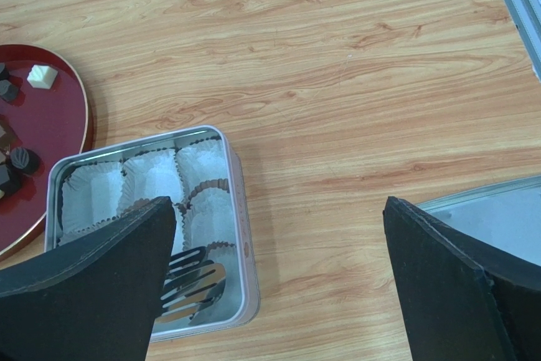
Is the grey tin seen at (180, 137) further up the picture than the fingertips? Yes.
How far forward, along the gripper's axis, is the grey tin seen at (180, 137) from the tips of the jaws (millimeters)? About 196 millimeters, forward only.
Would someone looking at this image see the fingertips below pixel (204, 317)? No.
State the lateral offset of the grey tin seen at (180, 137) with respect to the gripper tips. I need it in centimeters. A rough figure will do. Best guess: 10 centimeters to the left.
